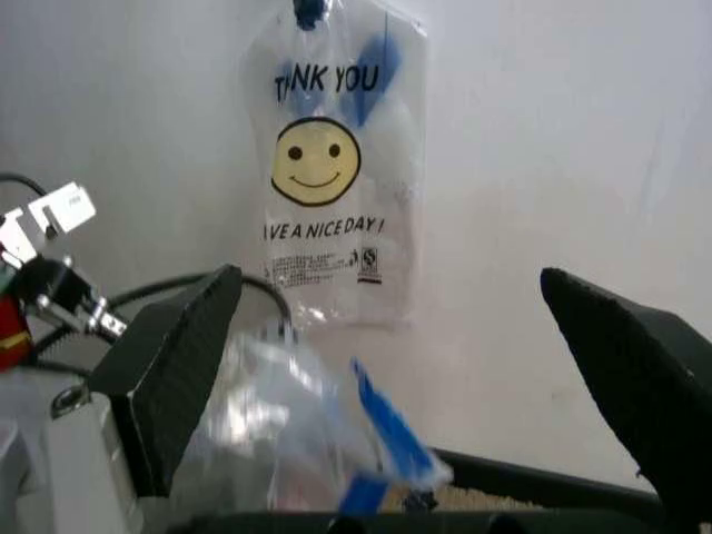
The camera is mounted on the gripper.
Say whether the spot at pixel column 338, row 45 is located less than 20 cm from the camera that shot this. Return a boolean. False
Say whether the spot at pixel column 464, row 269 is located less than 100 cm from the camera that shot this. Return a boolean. True
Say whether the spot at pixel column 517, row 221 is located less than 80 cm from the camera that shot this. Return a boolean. True
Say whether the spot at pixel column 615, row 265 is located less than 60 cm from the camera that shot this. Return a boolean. True
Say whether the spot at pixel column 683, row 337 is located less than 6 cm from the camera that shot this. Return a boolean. False
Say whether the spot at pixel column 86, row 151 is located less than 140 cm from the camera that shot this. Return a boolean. True
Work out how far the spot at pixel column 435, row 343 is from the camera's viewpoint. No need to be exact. 54 cm, roughly.
